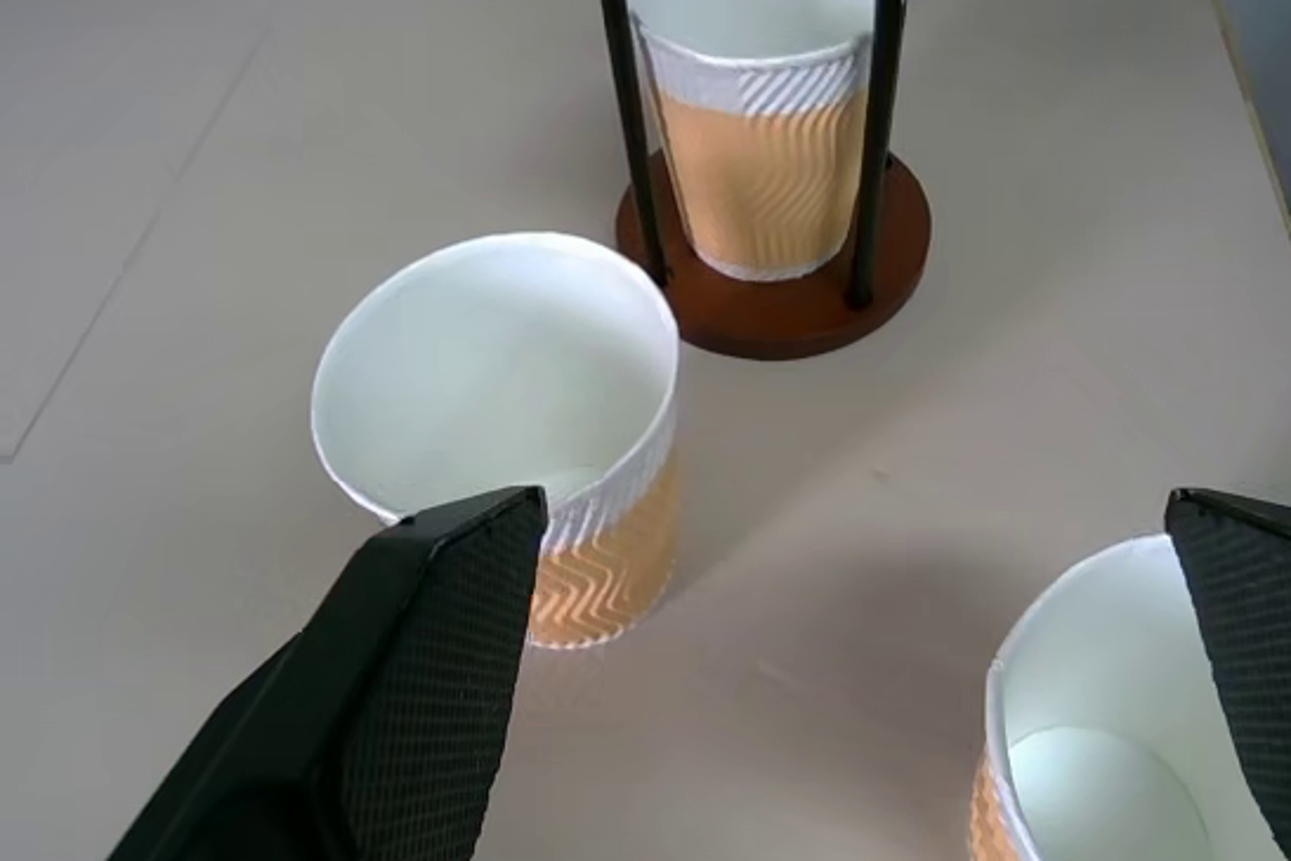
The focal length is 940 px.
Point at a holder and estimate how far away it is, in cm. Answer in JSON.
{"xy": [810, 314], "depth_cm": 28.9}
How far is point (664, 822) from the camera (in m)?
0.223
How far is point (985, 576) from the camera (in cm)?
25.4
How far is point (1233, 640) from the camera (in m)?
0.092
